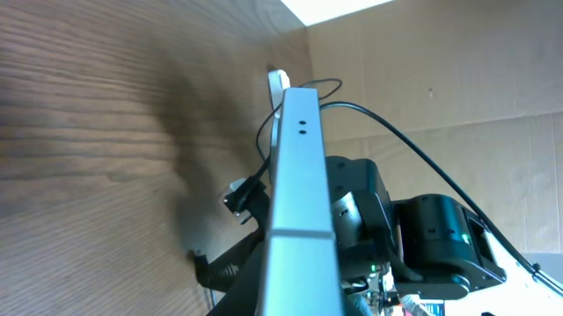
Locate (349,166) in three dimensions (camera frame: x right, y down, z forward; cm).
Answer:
(5.3, 0.6, 23.2)

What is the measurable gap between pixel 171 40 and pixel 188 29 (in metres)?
0.046

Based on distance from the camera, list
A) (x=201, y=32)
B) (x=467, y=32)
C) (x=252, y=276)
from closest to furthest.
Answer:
(x=252, y=276), (x=201, y=32), (x=467, y=32)

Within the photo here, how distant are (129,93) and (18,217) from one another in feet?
0.447

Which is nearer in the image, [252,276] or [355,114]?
[252,276]

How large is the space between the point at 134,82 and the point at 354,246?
0.832 ft

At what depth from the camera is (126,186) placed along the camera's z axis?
10.11 inches

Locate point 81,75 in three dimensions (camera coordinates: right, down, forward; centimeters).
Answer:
(-16.3, -6.7, 22.8)

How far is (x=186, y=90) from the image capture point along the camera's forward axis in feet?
1.149

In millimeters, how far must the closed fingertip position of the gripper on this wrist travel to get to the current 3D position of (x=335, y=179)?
137

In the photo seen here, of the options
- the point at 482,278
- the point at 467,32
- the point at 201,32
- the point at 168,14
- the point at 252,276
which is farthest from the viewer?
the point at 467,32

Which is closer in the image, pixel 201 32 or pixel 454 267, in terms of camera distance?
pixel 454 267

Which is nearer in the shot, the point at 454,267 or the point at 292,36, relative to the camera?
the point at 454,267

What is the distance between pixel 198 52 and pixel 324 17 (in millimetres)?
694

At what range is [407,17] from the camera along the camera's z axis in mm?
875

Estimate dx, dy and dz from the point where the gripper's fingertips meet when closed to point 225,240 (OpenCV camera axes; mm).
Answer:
(-80, 80, 300)

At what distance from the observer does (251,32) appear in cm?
55.7

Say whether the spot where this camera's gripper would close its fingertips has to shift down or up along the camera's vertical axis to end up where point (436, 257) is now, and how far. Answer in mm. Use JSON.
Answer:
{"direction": "down", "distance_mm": 42}

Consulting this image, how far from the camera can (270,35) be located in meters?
0.658

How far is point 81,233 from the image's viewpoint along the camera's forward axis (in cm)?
21.5

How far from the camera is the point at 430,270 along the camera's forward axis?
0.218 m

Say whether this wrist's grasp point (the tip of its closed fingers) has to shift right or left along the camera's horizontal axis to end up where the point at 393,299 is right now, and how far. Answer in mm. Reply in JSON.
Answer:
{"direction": "right", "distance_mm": 89}

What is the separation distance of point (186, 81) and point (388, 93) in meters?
0.746

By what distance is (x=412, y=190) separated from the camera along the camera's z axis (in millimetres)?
947

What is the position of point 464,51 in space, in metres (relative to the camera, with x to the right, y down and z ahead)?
(0.532, -0.318, 0.837)

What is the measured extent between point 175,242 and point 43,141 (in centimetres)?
15.8

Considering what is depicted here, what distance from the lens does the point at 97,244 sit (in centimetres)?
22.6
